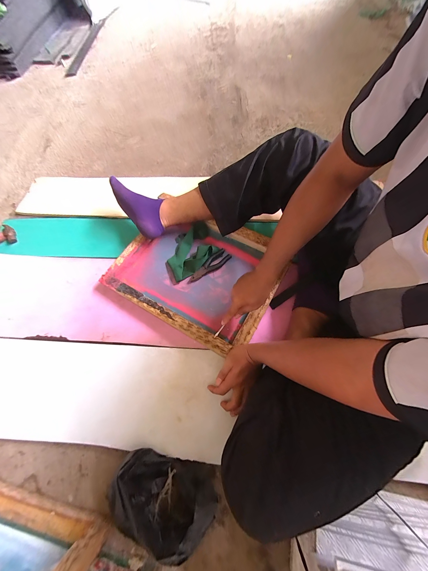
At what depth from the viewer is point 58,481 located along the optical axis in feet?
1.542

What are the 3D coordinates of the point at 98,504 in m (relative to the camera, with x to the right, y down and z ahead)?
(-0.241, 0.454, 0.440)

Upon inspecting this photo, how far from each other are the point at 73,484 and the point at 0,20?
1.971m

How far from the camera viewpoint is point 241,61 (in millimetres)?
1064

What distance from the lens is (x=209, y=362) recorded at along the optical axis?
0.552 meters

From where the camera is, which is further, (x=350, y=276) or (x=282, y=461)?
(x=350, y=276)

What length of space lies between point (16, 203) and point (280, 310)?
1.035 meters

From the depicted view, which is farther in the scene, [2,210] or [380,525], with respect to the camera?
[2,210]

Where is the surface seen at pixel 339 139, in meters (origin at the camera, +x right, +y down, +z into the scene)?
(0.207, -0.241, 0.350)

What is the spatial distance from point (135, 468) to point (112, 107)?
1.383 m

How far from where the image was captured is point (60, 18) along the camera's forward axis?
3.960 ft

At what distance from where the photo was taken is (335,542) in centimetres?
31.7

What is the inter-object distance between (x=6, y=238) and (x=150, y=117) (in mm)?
758

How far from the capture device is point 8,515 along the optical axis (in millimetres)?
428

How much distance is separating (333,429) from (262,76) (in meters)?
1.392

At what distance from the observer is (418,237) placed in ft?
0.756

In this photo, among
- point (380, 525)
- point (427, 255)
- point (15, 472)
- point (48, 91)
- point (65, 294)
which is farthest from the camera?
point (48, 91)

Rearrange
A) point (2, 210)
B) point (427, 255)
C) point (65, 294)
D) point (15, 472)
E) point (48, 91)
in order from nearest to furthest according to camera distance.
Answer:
point (427, 255)
point (15, 472)
point (65, 294)
point (2, 210)
point (48, 91)

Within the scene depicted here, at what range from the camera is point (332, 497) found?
0.302 meters

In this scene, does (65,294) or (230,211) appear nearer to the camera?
(230,211)

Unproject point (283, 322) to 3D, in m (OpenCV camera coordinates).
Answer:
(0.182, 0.097, 0.557)

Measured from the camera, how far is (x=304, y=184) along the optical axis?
40.9cm

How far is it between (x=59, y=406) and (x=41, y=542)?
0.762 feet
